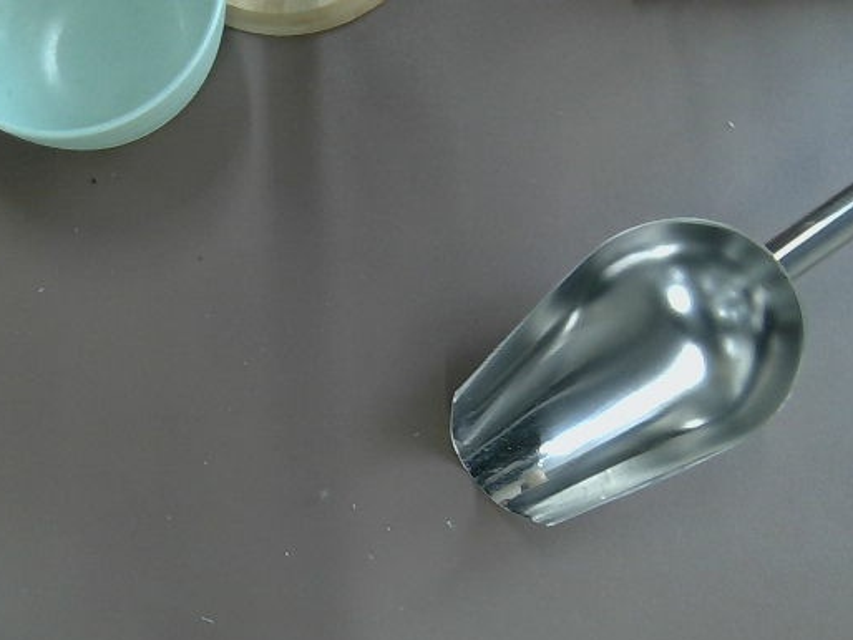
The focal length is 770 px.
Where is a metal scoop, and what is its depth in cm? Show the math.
Position in the image: (633, 373)
Edges: (632, 229), (731, 446)
Size in the image = √((731 − 632)² + (446 − 229)²) = 239 px
Physical size ≈ 9.7 cm
Depth = focal length × physical size / size in the image = 770 × 9.7 / 239 = 31.3 cm
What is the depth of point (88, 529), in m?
0.356
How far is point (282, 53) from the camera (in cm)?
37.0
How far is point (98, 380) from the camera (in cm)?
36.2
